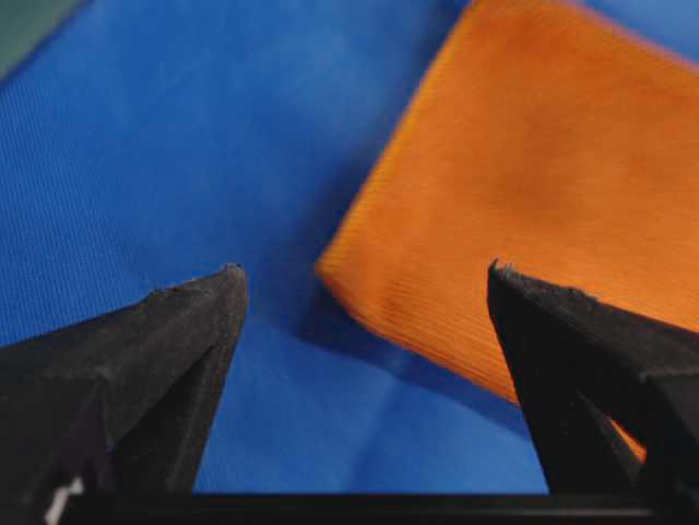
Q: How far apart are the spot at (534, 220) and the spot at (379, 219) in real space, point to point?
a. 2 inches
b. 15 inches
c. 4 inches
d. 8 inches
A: a. 2 inches
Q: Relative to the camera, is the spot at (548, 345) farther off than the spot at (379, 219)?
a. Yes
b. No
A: b. No
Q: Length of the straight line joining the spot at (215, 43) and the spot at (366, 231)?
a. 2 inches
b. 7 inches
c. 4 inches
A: c. 4 inches
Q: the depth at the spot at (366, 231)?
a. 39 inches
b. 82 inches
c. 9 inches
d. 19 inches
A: c. 9 inches
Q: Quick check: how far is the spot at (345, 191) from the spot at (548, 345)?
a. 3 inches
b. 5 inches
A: b. 5 inches
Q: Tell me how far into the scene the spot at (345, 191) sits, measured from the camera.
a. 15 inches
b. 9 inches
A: b. 9 inches
